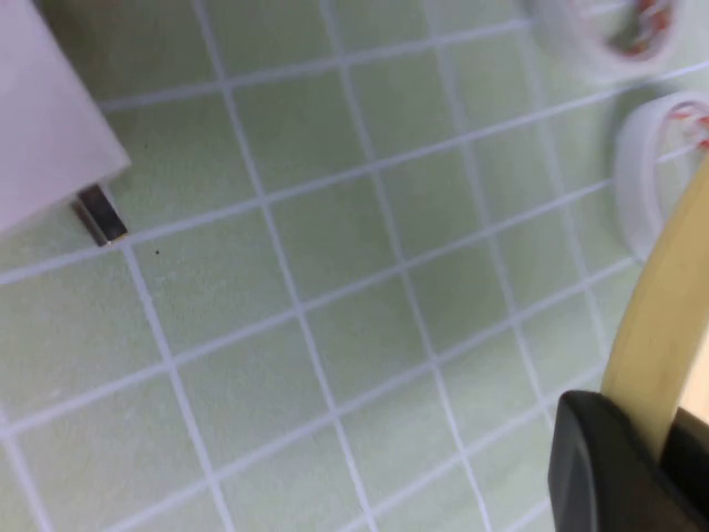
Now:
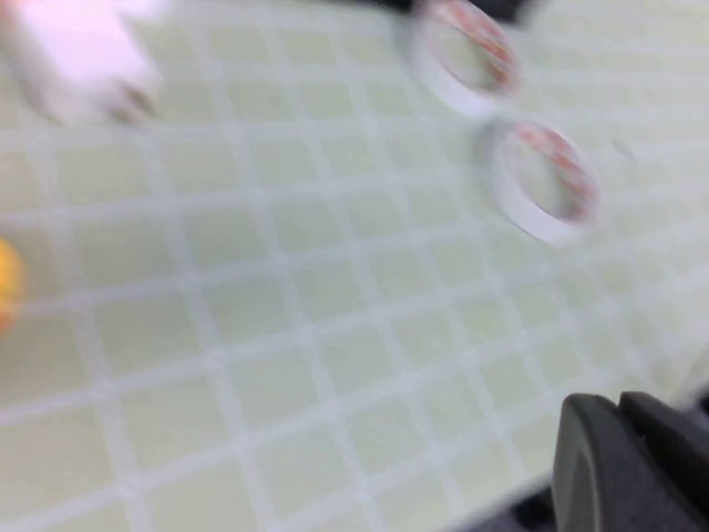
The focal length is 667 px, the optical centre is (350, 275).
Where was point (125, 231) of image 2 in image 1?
[113, 393]
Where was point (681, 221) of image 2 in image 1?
out of view
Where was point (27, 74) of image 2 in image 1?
out of view
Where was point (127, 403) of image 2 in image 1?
out of view
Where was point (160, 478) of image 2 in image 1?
out of view
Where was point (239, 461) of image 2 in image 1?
out of view
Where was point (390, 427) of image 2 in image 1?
out of view
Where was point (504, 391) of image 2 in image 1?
hidden
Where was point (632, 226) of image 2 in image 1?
out of view
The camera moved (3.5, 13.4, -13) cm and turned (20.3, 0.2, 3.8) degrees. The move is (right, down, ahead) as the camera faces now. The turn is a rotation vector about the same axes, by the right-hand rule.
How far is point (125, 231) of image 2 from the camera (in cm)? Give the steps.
Same point in image 1: (113, 393)
Lens distortion: small
Without the rotation = (113, 393) rotated by (-20.3, -0.2, -3.8) degrees = (94, 685)
Disparity in y = 685 - 231 = 454 px
Pixels from centre = 685 - 275 = 410 px
Depth = (focal length * move down - pixels from centre * move ahead) / disparity = (667 * 13.4 - 410 * (-13)) / 454 = (8937.8 - (-5330)) / 454 = 14267.8 / 454 = 31.4 cm
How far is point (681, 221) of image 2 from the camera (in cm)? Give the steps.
Same point in image 1: out of view, so can't triangulate
Depth ≈ 58.6 cm
